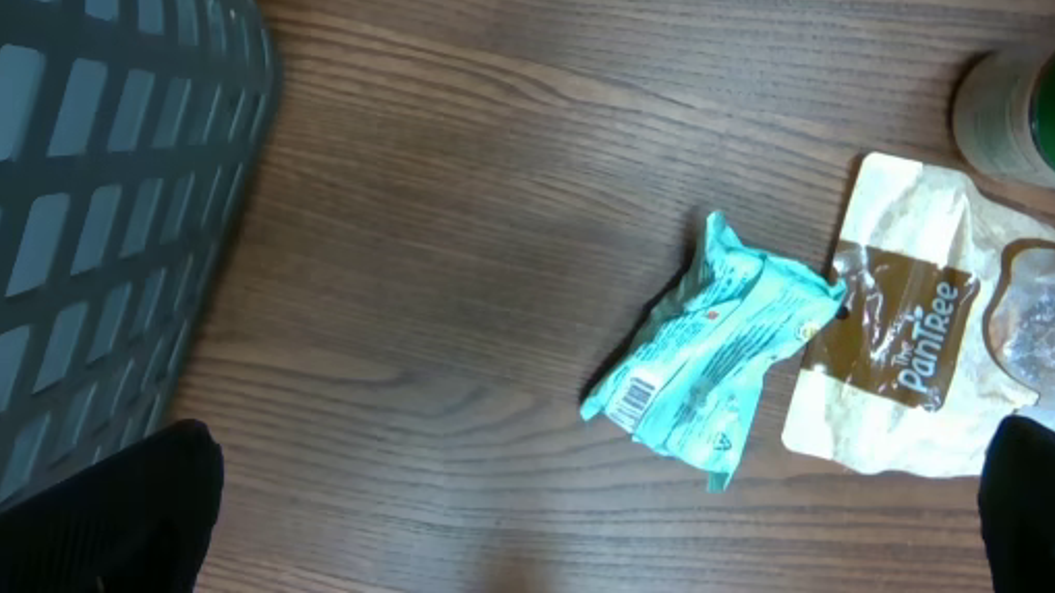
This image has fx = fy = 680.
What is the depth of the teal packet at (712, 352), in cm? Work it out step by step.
Actual span: about 11.2 cm
Edge pixels: (651, 449), (775, 255)
Span in pixels = sqrt((775 - 651)^2 + (449 - 255)^2) = 230 px
Distance from the camera = focal length * actual span / span in pixels = 680 * 11.2 / 230 = 33.1 cm
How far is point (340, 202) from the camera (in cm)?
33.2
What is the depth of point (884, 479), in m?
0.352
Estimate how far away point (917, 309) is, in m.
0.329
